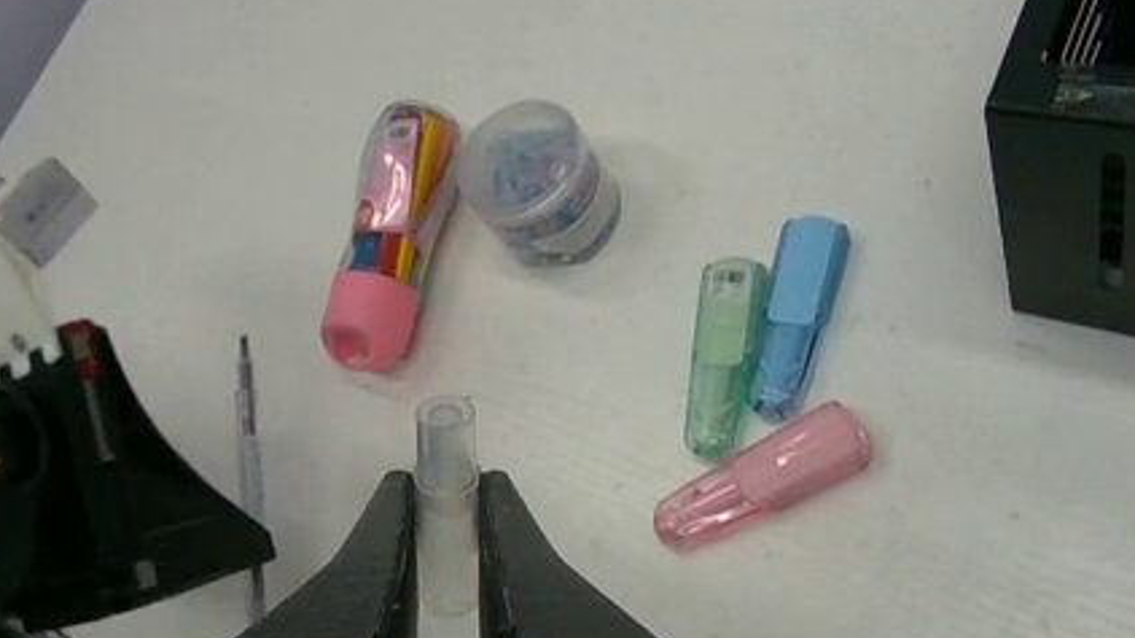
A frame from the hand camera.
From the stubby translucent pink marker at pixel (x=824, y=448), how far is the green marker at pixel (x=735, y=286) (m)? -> ~0.079m
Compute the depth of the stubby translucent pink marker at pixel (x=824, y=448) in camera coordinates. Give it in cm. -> ~38.8cm
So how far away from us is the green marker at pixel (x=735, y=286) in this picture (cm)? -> ~43.4cm
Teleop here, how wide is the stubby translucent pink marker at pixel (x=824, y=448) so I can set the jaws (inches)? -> ~0.9in
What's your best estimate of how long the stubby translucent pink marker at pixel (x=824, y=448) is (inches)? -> ~3.4in
